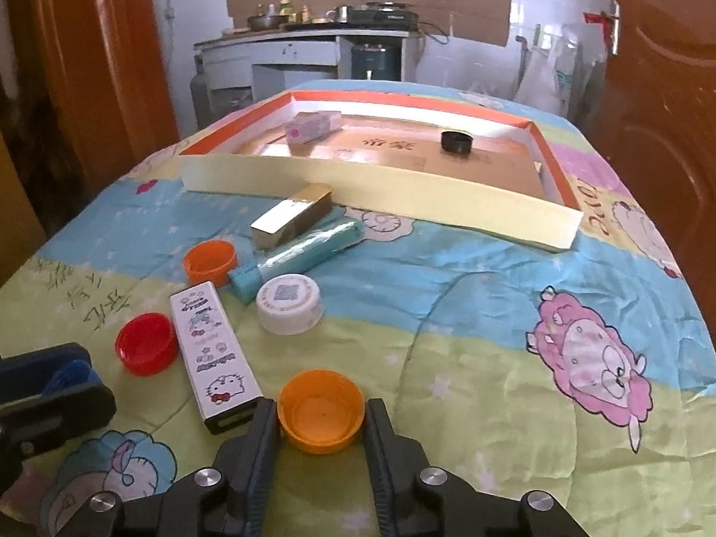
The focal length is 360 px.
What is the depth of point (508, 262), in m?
0.18
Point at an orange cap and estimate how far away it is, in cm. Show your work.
Location: (322, 418)
Opposite edges: (321, 369), (321, 455)
Apparent size = 455 - 369 = 86 px
Physical size ≈ 3.1 cm
Depth = focal length * physical size / apparent size = 360 * 3.1 / 86 = 13.0 cm
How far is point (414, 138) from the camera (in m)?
0.31
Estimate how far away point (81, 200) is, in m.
0.28
